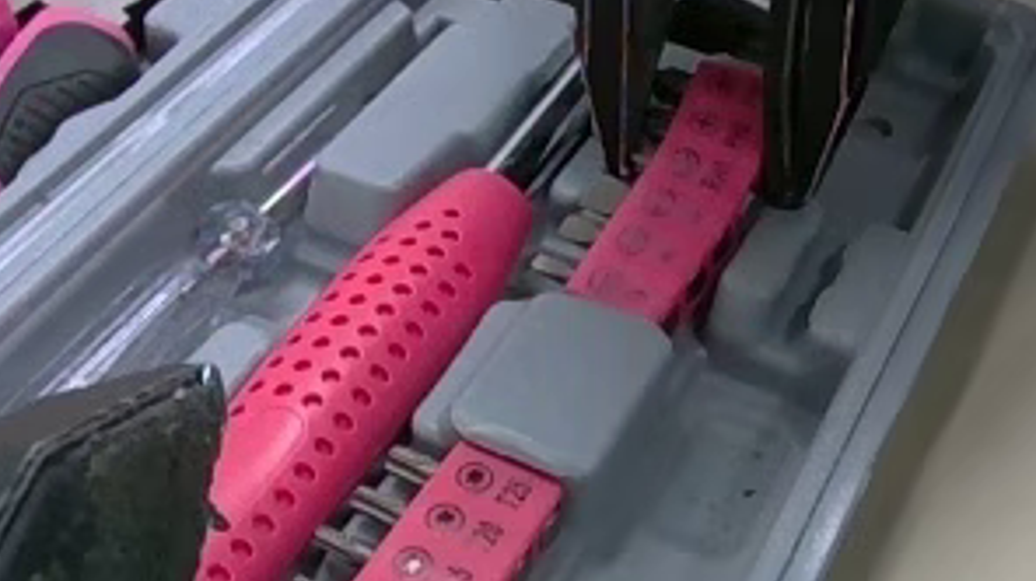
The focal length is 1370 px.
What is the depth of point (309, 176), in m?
0.22
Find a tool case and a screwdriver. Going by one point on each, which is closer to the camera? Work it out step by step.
Tool case: pixel (344, 61), depth ≈ 23.3 cm
Screwdriver: pixel (344, 376), depth ≈ 18.2 cm
Compare the depths: 18.2 < 23.3
Answer: screwdriver
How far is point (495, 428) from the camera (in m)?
0.18
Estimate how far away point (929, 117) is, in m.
0.24
